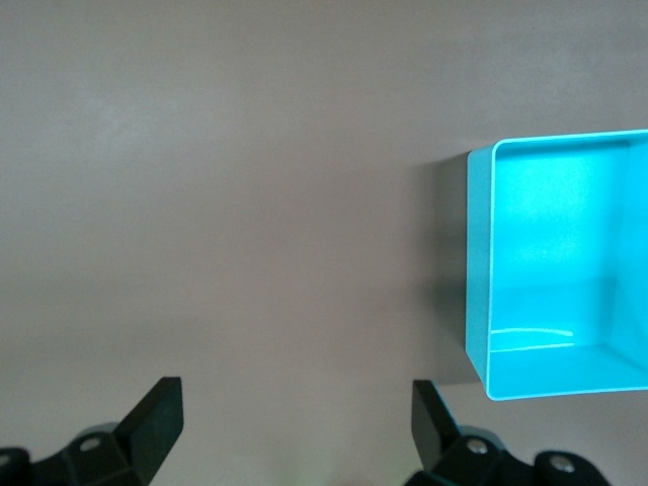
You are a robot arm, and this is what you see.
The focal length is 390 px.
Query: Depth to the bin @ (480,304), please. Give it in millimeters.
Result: about 500 mm
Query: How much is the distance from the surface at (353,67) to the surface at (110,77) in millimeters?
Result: about 309 mm
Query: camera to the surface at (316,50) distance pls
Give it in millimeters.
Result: about 492 mm
